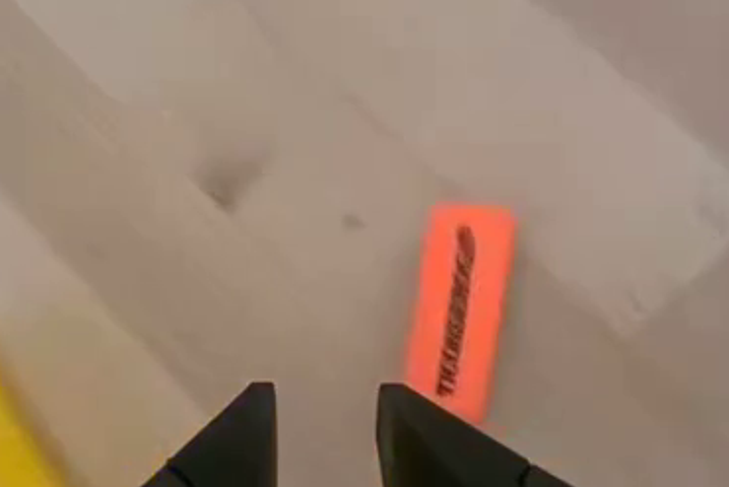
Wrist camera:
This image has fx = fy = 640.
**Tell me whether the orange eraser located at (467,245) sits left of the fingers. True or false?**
False.

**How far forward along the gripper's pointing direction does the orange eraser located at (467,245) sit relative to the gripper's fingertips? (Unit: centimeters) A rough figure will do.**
6cm.

